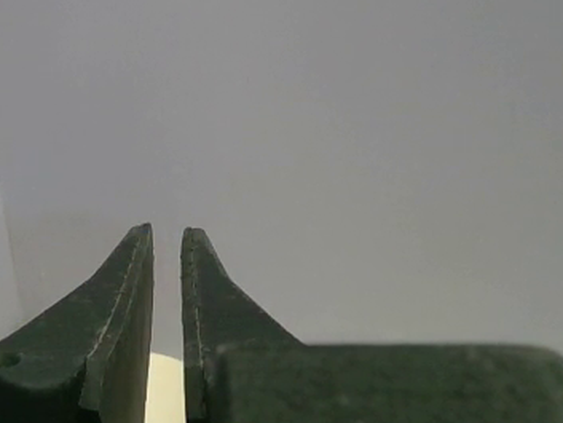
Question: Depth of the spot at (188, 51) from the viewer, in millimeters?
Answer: 549 mm

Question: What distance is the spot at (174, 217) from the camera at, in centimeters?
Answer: 67.9 cm

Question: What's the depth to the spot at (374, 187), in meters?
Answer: 0.609 m

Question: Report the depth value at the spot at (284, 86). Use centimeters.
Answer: 55.5 cm

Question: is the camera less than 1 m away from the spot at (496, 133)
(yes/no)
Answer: yes

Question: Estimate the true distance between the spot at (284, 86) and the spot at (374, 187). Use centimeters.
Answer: 13.2 cm

